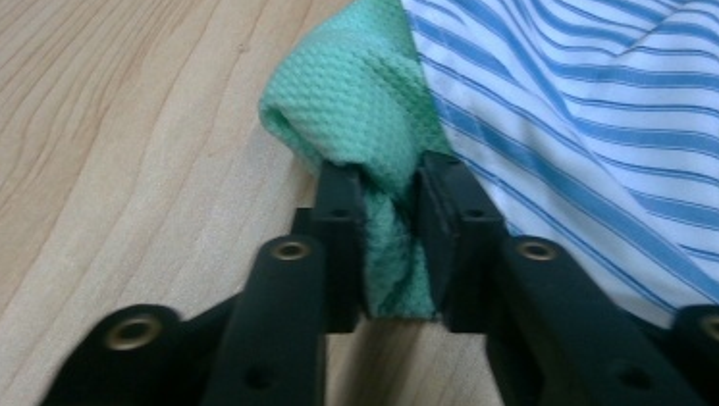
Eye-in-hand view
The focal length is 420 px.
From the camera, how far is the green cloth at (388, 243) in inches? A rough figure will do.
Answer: 4 inches
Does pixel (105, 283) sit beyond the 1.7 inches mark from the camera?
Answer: yes
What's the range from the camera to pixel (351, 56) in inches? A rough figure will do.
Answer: 4 inches
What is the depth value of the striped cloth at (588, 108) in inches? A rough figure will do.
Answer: 5 inches
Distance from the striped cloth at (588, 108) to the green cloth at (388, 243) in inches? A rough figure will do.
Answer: 3 inches
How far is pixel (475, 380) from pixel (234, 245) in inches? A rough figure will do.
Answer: 3 inches
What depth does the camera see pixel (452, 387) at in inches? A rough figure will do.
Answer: 4 inches
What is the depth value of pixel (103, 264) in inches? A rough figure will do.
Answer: 4 inches
